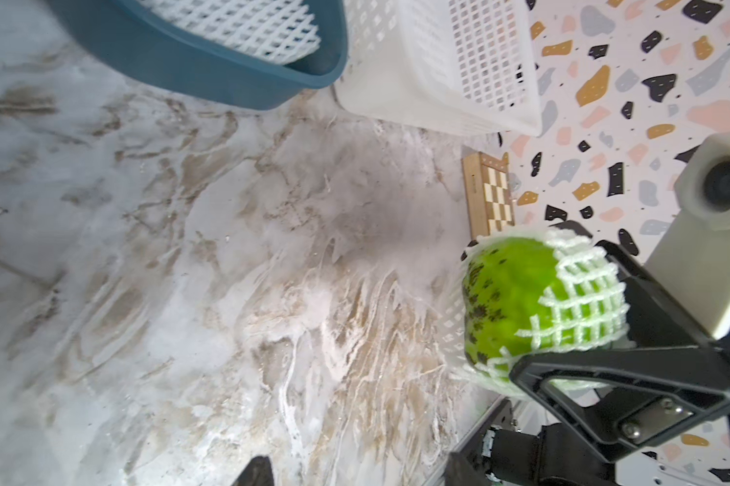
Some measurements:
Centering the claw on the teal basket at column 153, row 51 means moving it 9.9 cm to the left and 11.0 cm up.
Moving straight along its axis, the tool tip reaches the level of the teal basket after 12.5 cm.
